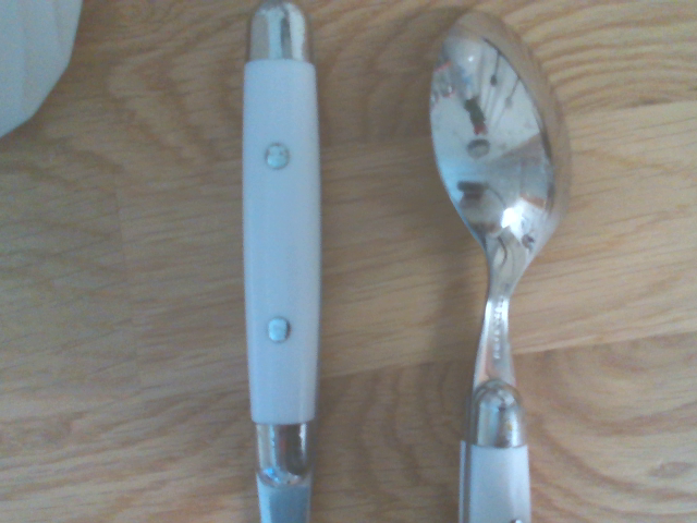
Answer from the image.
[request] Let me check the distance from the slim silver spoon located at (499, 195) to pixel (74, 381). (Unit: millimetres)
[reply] 100 millimetres
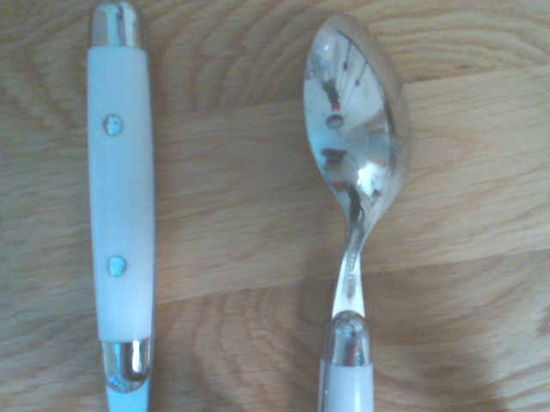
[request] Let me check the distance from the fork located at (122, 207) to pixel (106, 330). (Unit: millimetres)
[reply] 31 millimetres
